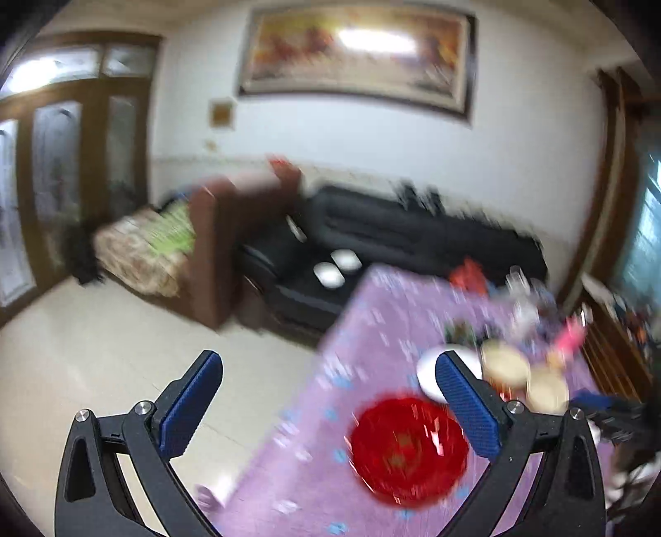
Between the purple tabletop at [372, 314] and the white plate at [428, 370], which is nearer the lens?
white plate
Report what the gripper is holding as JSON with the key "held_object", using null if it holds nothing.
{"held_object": null}
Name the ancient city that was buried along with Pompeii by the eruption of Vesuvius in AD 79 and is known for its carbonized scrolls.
Herculaneum
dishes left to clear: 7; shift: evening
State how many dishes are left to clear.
There are 7 dishes left to clear.
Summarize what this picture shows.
An open gripper is in a living room with a purple-covered table holding dishes and clutter, a black sofa, a bed-like piece of furniture and a large framed picture on the wall.
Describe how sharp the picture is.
Blurry, with soft details
